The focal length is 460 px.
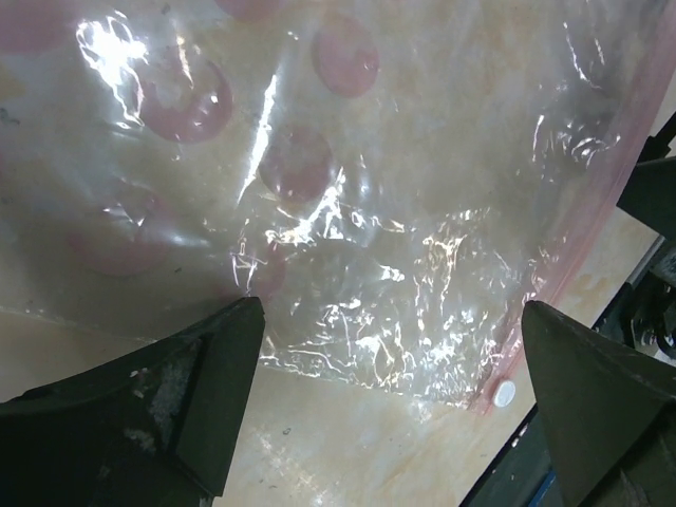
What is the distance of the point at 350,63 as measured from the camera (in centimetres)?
15.8

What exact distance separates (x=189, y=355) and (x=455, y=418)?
0.174 m

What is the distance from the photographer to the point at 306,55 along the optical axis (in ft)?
0.487

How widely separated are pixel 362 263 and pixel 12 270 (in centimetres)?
10.7

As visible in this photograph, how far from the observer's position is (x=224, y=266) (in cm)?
14.9

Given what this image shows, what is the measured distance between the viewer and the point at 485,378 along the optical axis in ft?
0.790

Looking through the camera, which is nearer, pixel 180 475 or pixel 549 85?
pixel 180 475

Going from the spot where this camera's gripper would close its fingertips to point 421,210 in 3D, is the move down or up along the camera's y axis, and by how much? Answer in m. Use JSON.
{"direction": "up", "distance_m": 0.037}

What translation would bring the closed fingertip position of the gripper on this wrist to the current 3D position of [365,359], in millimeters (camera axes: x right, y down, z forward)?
(-4, 25, 42)

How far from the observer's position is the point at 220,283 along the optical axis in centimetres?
15.0

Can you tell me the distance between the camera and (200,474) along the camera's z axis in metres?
0.107

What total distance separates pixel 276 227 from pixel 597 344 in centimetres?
10.3

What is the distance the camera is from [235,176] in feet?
0.475

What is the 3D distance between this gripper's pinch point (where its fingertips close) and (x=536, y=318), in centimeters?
4.6

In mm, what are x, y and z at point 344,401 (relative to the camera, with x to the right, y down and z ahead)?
(3, 61, 189)

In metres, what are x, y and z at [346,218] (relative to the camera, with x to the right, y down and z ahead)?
(0.004, -0.013, 0.170)

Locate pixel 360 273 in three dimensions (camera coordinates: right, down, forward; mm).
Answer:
(9, 8, 179)

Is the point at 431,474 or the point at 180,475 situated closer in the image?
the point at 180,475

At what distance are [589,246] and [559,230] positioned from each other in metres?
0.041

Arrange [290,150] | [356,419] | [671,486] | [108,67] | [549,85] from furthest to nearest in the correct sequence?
[549,85], [356,419], [290,150], [108,67], [671,486]

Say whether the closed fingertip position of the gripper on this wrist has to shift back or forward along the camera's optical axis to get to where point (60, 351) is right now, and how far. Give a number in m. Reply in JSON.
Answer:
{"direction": "back", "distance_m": 0.018}

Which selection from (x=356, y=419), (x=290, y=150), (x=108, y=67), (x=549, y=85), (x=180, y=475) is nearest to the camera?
(x=180, y=475)

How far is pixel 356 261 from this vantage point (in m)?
0.177

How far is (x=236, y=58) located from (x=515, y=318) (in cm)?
19.2

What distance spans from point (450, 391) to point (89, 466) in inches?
7.32

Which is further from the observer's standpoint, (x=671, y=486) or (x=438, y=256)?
(x=438, y=256)

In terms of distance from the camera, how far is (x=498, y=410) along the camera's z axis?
255mm
